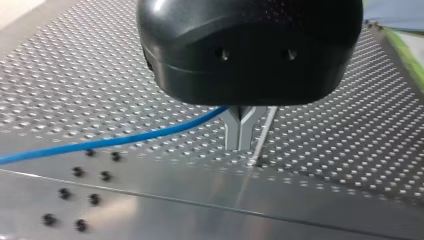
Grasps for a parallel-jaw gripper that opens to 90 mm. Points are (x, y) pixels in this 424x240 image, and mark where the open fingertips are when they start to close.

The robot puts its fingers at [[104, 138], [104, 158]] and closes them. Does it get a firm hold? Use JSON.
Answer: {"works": true}

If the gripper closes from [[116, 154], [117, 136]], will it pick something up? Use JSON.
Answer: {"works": true}

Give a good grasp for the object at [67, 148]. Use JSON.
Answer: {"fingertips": [[117, 156], [118, 134]]}

